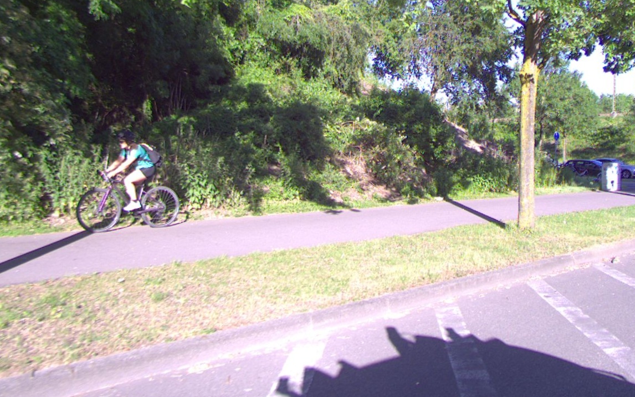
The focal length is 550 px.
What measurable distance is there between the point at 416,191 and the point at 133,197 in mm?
9094

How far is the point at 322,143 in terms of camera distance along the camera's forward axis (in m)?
16.5

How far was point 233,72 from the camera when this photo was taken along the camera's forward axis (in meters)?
21.0

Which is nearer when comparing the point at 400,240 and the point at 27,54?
the point at 400,240

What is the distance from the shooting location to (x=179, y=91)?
60.7ft

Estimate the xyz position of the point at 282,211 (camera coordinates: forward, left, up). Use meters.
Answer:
(11.87, 0.73, -0.26)

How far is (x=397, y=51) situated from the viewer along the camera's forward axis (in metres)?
28.1

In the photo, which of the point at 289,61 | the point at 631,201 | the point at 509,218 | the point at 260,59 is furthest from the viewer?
the point at 289,61

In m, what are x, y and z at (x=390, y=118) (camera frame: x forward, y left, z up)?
(19.06, -2.59, 2.71)

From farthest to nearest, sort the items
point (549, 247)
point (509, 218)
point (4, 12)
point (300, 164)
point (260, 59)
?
point (260, 59) → point (300, 164) → point (509, 218) → point (4, 12) → point (549, 247)

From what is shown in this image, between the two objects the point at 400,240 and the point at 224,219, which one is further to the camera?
the point at 224,219

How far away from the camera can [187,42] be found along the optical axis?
1658cm

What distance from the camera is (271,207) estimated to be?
40.0 ft

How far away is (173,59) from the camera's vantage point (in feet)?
53.9

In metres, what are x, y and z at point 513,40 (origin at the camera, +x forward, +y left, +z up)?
(11.14, -4.09, 3.18)

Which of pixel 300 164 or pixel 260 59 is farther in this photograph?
pixel 260 59

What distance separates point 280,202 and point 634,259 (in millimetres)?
7146

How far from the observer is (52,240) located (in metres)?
8.29

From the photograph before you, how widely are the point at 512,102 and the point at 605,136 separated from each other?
114ft

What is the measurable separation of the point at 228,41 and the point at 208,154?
9.15 metres

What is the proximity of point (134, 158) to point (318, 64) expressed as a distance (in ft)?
39.2

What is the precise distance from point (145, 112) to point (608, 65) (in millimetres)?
17125

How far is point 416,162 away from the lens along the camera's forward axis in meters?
18.9
